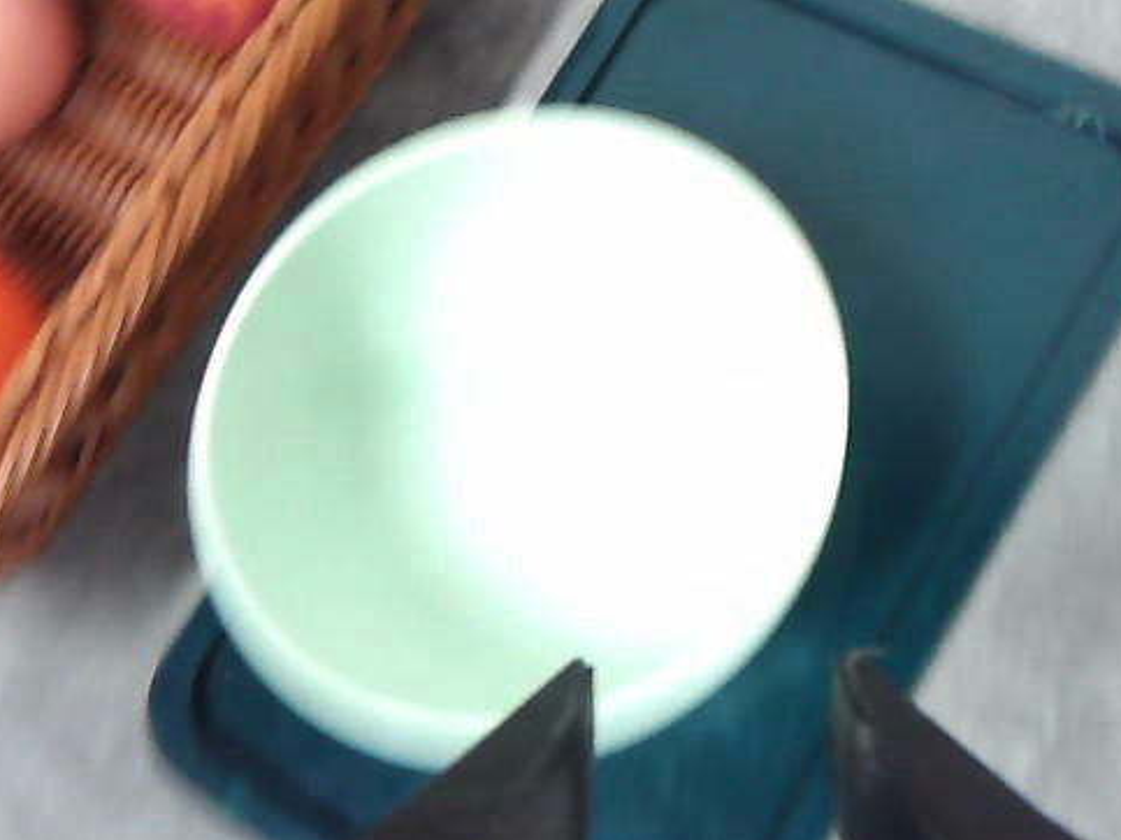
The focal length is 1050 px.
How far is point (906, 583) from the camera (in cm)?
24.5
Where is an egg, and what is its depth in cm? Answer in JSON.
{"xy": [17, 31], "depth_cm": 28.4}
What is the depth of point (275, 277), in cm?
22.5
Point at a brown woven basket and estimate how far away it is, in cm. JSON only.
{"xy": [93, 177], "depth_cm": 30.6}
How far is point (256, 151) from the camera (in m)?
0.251
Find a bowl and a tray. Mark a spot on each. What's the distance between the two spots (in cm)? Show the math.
Bowl: at (521, 414), depth ≈ 26.2 cm
Tray: at (985, 198), depth ≈ 26.5 cm
Offset across the image ≈ 12.9 cm
Depth offset = 26.5 - 26.2 = 0.3 cm
Straight-line distance = √(offset across the image² + depth offset²) = √(12.9² + 0.3²) = 12.9 cm
